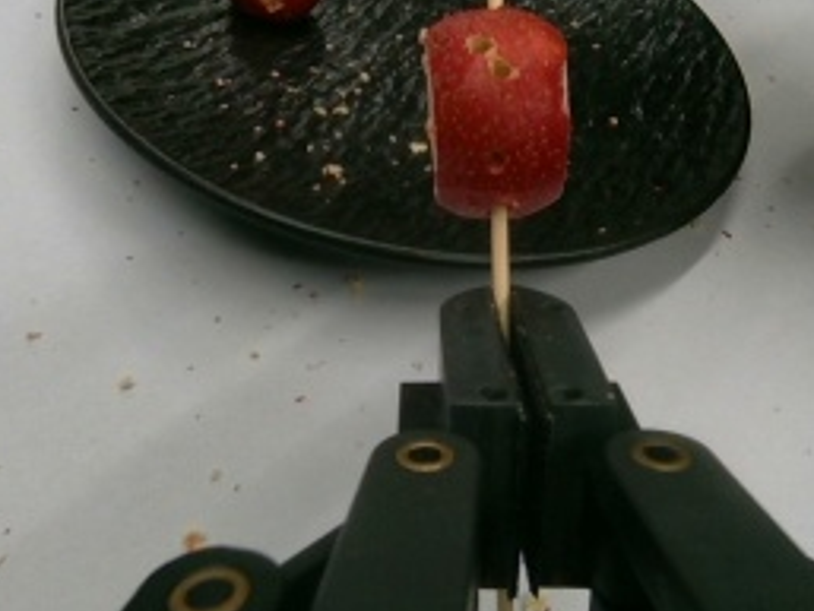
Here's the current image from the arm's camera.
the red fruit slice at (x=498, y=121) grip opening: 1.9 cm.
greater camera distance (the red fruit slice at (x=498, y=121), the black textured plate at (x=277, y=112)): The black textured plate.
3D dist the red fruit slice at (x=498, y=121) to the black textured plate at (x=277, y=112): 11.3 cm.
